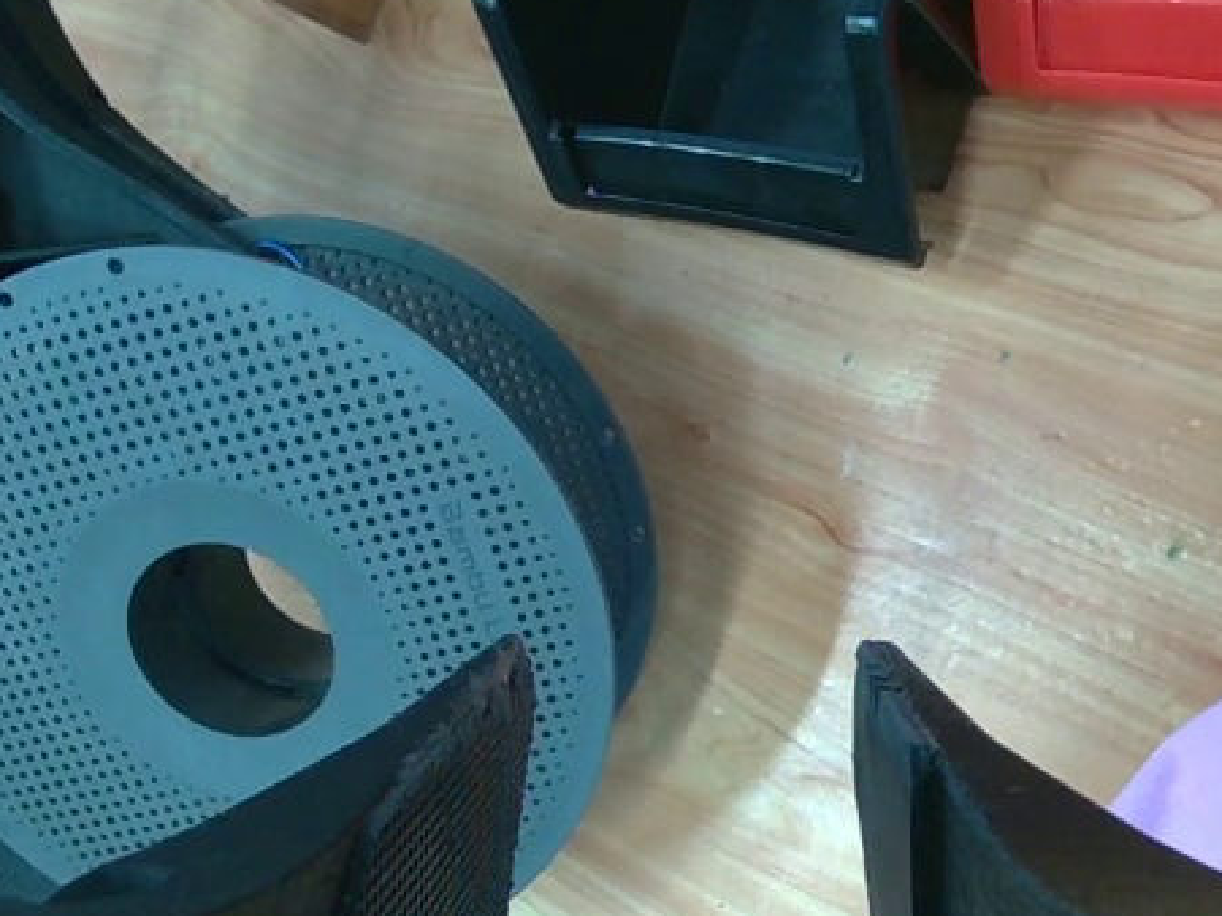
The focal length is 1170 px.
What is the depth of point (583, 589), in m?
0.274
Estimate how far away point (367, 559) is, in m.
0.276
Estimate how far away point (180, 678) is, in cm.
30.2
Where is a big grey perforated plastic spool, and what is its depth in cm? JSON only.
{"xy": [166, 413], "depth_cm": 26.7}
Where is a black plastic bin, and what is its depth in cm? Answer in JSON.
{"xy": [724, 9], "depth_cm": 35.5}
